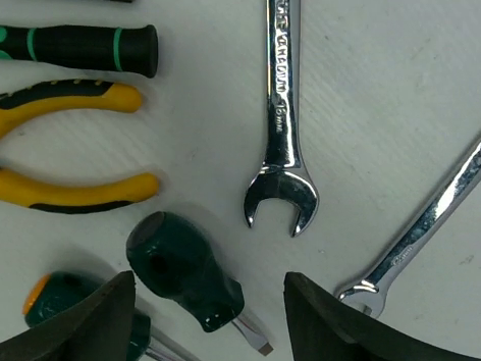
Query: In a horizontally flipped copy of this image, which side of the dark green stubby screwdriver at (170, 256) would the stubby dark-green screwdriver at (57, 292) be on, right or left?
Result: right
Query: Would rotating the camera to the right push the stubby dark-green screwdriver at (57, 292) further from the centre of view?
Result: yes
